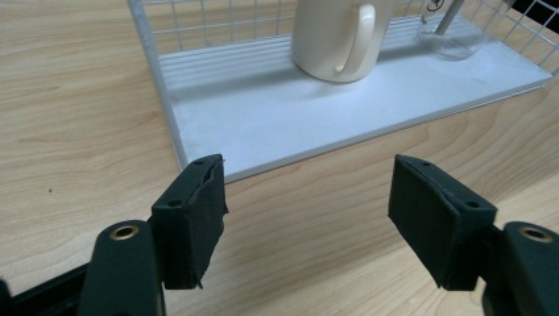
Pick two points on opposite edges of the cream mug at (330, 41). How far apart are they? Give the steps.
Real size ~ 7.8 cm
Edges: (292, 41), (381, 41)
Size in the image = 381 - 292 = 89 px
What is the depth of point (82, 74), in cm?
26.6
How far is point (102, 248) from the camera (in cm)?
6.1
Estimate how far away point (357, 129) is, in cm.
23.5
